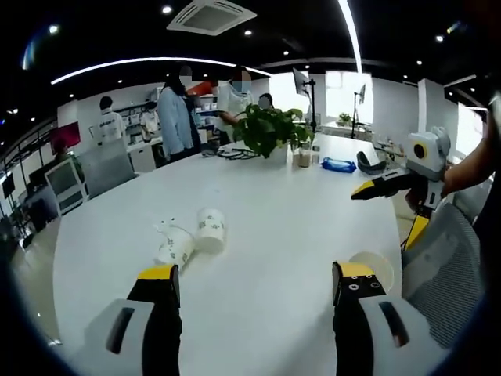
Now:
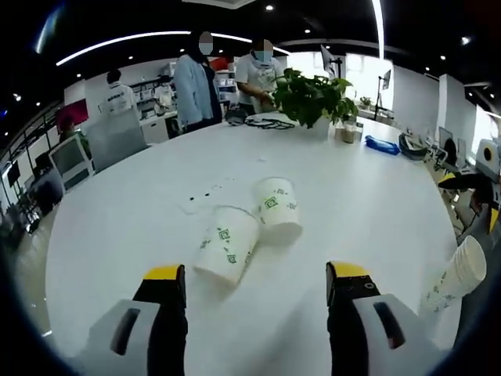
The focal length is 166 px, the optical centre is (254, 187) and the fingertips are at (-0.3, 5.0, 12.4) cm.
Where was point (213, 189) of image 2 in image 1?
[177, 215]
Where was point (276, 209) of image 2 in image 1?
[204, 229]
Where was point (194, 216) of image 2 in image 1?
[161, 234]
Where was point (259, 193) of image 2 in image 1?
[199, 218]
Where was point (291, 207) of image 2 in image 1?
[214, 227]
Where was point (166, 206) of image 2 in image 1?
[145, 227]
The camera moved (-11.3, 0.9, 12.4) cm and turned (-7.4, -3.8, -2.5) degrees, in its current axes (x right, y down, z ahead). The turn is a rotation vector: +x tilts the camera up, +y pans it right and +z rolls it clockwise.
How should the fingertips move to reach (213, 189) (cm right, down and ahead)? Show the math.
In image 1: (177, 215)
Lens distortion: too large to triangulate
Estimated depth ≈ 35.8 cm
Right of the camera ≈ -9.1 cm
Down from the camera ≈ 0.5 cm
Offset = (right, down, depth) − fingertips = (-9.1, 0.5, 35.8) − (-0.3, 5.0, 12.4) = (-8.8, -4.5, 23.4) cm
Would the fingertips close on that exact spot? no
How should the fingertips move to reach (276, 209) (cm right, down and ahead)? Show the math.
In image 1: (204, 229)
Lens distortion: too large to triangulate
Estimated depth ≈ 21.6 cm
Right of the camera = (x − centre x) × depth / focal length = (276 − 254) × 21.6 / 166 = 2.9 cm
Down from the camera = (y − centre y) × depth / focal length = (209 − 187) × 21.6 / 166 = 2.9 cm
Offset = (right, down, depth) − fingertips = (2.9, 2.9, 21.6) − (-0.3, 5.0, 12.4) = (3.2, -2.1, 9.2) cm
Would the fingertips close on that exact spot? no
